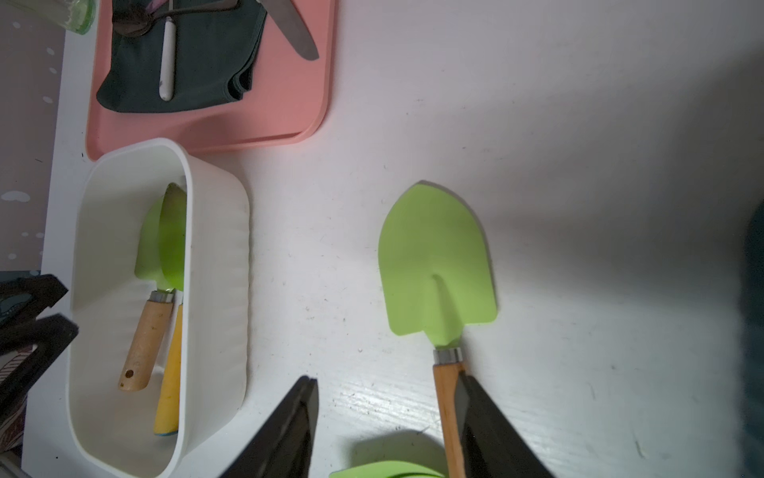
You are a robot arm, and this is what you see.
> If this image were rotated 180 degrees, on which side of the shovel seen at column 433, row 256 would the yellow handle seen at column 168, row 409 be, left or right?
right
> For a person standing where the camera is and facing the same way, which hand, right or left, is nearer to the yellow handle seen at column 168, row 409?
left
